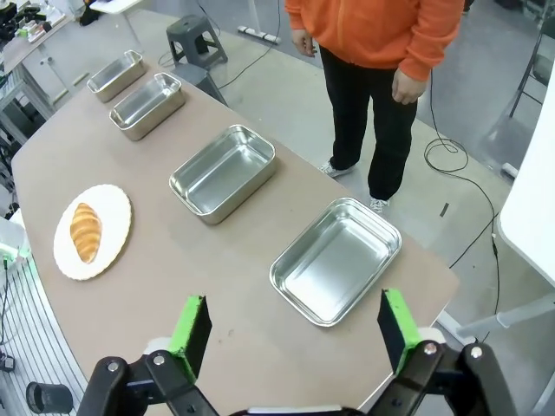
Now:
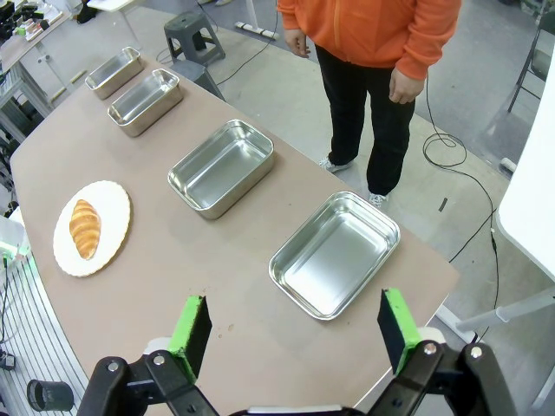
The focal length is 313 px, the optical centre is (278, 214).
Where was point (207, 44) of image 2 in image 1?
[210, 48]
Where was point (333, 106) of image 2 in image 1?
[335, 109]
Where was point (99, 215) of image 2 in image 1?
[100, 219]
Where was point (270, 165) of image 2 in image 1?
[271, 170]
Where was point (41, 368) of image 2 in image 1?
[40, 371]
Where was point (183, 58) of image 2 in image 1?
[185, 62]
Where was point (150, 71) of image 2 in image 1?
[152, 75]
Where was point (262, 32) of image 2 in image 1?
[264, 36]
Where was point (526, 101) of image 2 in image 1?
[528, 106]
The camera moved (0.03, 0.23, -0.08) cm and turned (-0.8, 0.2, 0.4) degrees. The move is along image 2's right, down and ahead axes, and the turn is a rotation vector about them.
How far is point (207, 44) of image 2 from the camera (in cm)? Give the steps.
In image 1: (210, 48)
Lens distortion: too large to triangulate
Depth ~ 232.6 cm
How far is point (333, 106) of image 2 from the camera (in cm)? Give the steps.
In image 1: (335, 109)
Lens distortion: too large to triangulate
Depth ~ 120.6 cm
